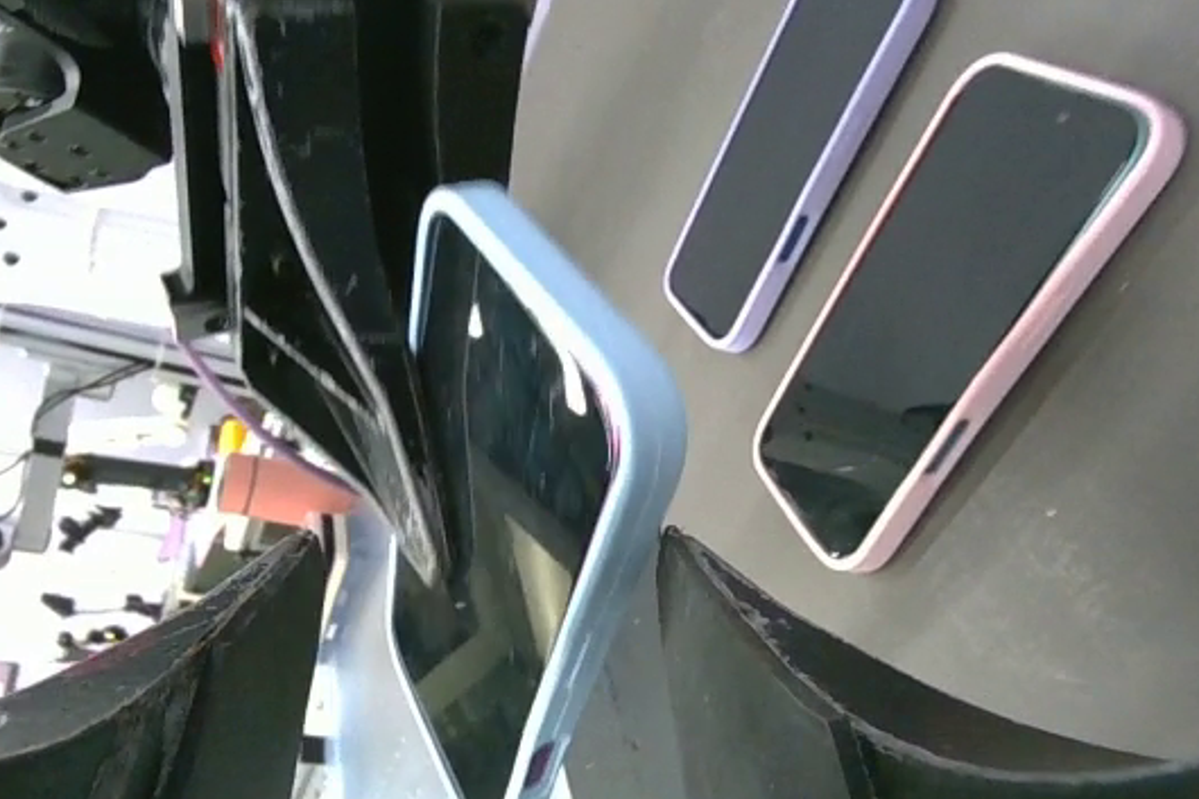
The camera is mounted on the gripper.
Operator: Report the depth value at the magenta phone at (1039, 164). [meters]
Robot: About 0.235 m from the camera.
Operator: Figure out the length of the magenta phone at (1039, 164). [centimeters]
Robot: Around 15.1 cm, longest side.
